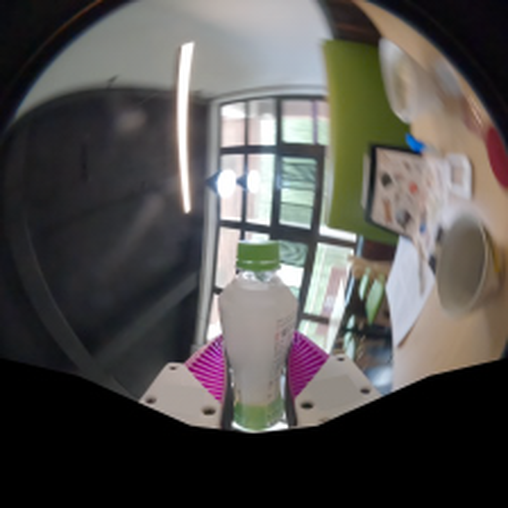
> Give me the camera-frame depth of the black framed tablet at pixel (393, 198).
Around 17.4 inches
